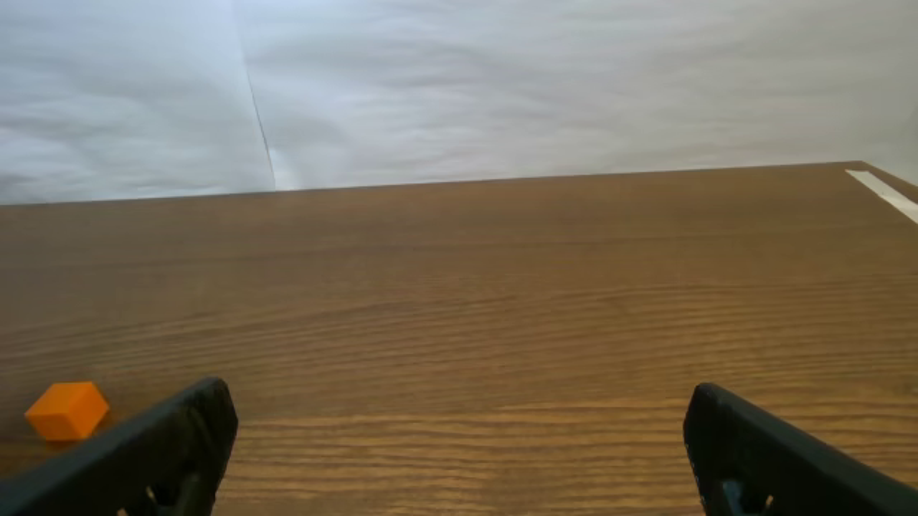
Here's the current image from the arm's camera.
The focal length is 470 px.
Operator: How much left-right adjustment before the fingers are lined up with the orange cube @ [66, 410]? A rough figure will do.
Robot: left 253 millimetres
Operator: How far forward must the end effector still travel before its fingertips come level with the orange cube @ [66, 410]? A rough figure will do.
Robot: 140 millimetres
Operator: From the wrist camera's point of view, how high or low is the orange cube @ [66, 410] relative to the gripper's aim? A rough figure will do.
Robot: down 151 millimetres
